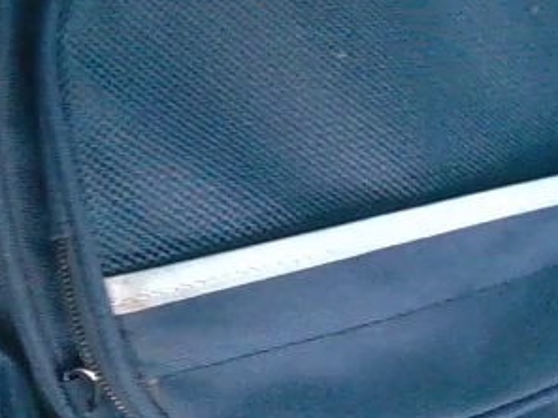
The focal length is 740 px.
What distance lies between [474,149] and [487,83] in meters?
0.025

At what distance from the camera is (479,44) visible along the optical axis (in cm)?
24.1

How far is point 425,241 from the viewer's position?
21.8cm

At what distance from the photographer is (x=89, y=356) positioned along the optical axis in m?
0.181

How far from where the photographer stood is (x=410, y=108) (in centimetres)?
22.1

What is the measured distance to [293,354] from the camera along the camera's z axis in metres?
0.195

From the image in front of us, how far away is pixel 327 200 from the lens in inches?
8.06

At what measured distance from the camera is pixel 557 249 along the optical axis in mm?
242

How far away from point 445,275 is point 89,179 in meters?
0.107

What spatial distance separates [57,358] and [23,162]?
0.168ft

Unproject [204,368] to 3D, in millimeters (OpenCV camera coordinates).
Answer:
(-19, 39, 186)

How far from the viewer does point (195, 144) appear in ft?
0.625

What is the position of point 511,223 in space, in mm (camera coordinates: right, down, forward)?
(72, 4, 234)

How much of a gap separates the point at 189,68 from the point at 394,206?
0.235ft

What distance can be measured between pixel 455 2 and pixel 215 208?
10.8 cm

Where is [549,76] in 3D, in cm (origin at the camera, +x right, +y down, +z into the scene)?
(9.4, -4.6, 25.7)

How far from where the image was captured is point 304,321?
0.647 ft

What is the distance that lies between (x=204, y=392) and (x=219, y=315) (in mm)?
19
